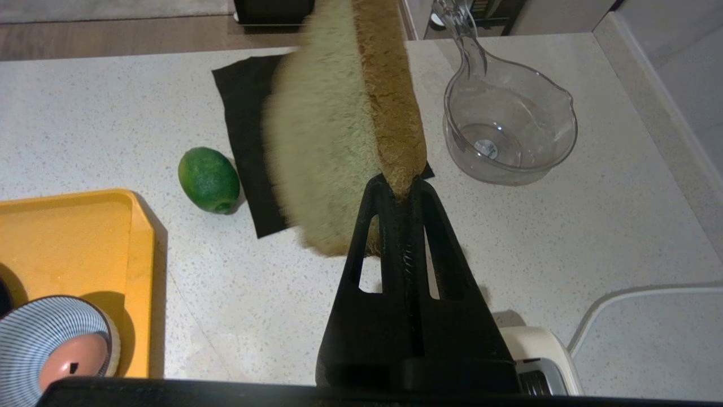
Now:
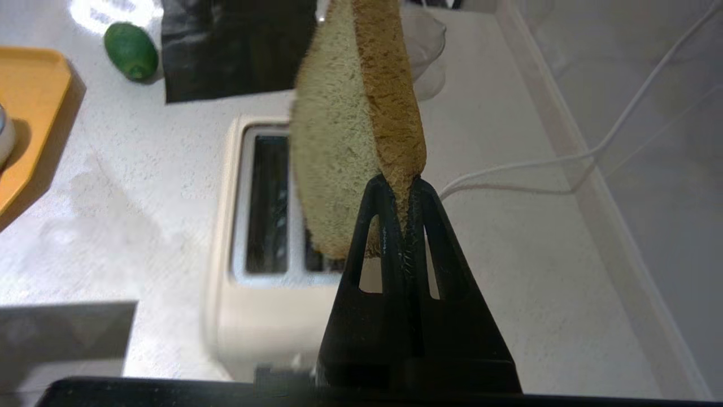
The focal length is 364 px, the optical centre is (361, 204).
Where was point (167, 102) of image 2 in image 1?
[258, 235]
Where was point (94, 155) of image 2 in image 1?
[198, 326]
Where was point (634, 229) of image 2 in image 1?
out of view
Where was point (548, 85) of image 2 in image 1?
[681, 140]
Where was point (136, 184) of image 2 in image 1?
[255, 360]
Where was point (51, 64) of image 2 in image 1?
[124, 206]
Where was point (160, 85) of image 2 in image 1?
[244, 211]
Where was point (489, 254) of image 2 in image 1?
[653, 385]
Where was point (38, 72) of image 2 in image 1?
[110, 218]
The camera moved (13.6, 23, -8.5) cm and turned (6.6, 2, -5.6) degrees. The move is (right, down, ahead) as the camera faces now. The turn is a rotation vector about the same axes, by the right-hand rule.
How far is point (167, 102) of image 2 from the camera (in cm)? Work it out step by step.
Match in image 1: (258, 235)
Lens distortion: small
Corrected for the turn = (258, 235) rotated by (-6.6, -2, 5.6) degrees = (238, 267)
Parallax in y = 267 − 102 = 165 px
Pixels from centre = 267 − 204 = 63 px
Depth = (focal length × move down − pixels from centre × move ahead) ÷ parallax = (364 × 23 − 63 × (-8.5)) ÷ 165 = (8372 − (-535.5)) ÷ 165 = 8907.5 ÷ 165 = 54.0 cm
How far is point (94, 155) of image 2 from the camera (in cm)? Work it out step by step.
Match in image 1: (198, 326)
Lens distortion: small
Corrected for the turn = (198, 326) rotated by (-6.6, -2, 5.6) degrees = (161, 359)
Parallax in y = 359 − 155 = 204 px
Pixels from centre = 359 − 204 = 155 px
Depth = (focal length × move down − pixels from centre × move ahead) ÷ parallax = (364 × 23 − 155 × (-8.5)) ÷ 204 = (8372 − (-1317.5)) ÷ 204 = 9689.5 ÷ 204 = 47.5 cm
